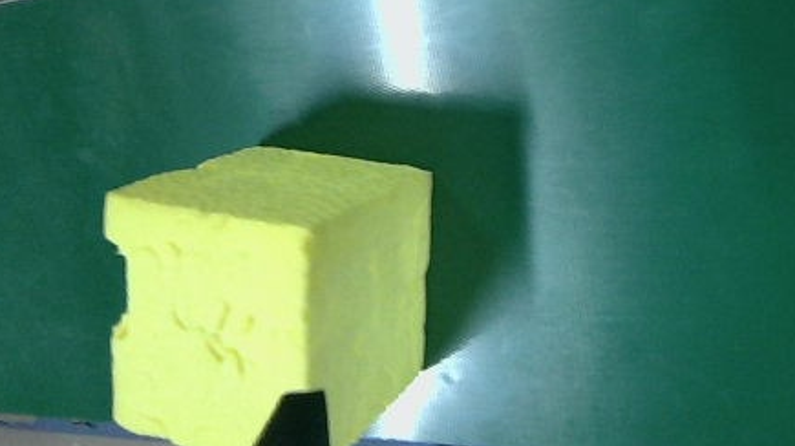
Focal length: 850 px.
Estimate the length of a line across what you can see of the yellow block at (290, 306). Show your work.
Actual size ≈ 7.7 cm
Edges: (127, 306), (424, 306)
Size in the image = 424 - 127 = 297 px
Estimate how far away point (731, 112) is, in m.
0.205
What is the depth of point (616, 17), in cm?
21.0
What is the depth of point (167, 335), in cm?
20.5
